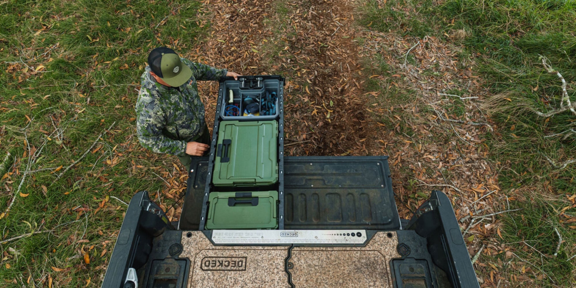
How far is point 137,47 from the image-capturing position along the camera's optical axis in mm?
7164

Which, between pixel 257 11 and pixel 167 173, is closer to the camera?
pixel 167 173

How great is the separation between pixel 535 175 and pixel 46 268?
9.57 m

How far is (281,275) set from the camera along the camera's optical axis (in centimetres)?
254

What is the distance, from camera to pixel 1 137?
5.78m

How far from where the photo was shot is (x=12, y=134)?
19.0 ft

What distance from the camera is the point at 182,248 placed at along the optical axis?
8.91 feet

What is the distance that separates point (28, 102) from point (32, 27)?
2.74 meters

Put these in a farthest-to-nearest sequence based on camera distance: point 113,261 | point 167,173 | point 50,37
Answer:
point 50,37
point 167,173
point 113,261

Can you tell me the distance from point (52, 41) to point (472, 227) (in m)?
11.4

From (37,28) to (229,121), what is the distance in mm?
7741

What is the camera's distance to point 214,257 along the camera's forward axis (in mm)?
2639

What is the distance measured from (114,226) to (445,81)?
327 inches

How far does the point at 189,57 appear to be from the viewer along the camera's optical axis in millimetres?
7164

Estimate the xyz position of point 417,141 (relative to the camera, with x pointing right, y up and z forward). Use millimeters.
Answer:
(2984, 50, 5824)

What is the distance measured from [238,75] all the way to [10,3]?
8611 mm

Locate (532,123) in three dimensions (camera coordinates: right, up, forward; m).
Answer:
(5.43, 0.46, 5.61)

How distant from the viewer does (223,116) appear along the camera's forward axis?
13.4 ft

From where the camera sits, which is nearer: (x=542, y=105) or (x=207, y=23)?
(x=542, y=105)

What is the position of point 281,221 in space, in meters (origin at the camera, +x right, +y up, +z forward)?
(-0.08, -1.00, 3.25)

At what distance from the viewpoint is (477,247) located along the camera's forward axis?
4660mm

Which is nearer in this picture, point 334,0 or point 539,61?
point 539,61

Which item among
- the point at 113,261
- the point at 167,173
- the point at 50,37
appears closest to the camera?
the point at 113,261
